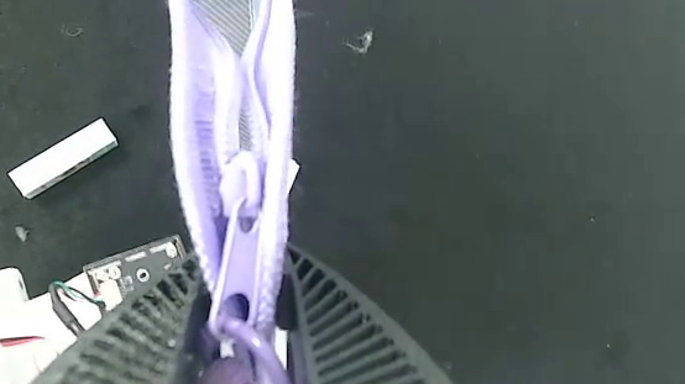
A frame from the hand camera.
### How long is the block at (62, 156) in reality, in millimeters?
Around 60 millimeters.

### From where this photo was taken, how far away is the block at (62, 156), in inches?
Around 12.5 inches.

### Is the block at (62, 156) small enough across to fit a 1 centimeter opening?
No.

